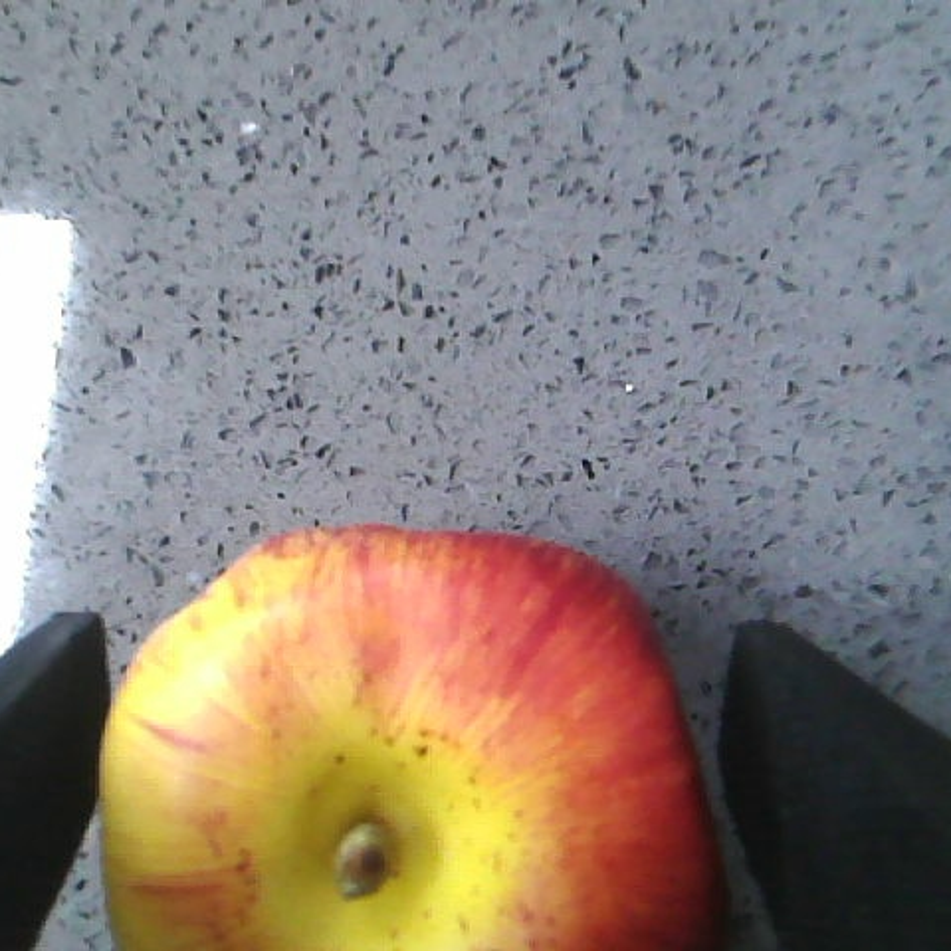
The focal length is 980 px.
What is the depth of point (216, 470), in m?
0.156
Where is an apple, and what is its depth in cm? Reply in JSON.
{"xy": [399, 741], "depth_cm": 9.1}
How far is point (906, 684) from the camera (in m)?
0.143
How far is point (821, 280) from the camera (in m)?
0.151
